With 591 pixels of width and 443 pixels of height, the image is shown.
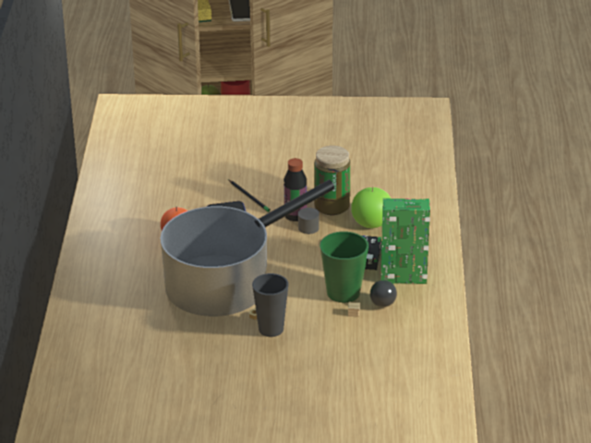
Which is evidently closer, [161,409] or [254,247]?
[161,409]

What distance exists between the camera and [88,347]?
125.46 inches

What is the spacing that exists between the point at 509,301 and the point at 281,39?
3.378 ft

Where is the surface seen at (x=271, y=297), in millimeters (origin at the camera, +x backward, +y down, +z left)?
(-3144, 137, 44)

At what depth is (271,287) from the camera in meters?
3.206

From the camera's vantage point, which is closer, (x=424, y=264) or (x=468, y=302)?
(x=424, y=264)

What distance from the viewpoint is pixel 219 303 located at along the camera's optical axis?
3242 millimetres

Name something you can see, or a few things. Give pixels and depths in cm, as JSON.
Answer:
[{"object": "box", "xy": [405, 240], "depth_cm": 328.0}, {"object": "cylinder", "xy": [308, 221], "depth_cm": 345.8}]

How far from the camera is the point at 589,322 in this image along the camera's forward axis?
175.77 inches

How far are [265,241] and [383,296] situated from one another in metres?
0.243

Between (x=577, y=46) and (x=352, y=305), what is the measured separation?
8.639 feet

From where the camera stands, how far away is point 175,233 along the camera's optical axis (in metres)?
3.343

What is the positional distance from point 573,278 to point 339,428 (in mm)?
1762

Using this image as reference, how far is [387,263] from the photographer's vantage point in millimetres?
3312

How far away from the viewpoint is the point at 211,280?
320.9 cm

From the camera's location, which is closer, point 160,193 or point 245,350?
point 245,350

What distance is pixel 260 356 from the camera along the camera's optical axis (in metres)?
3.162

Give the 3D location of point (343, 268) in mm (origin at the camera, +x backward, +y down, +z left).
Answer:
(-3231, 86, -90)
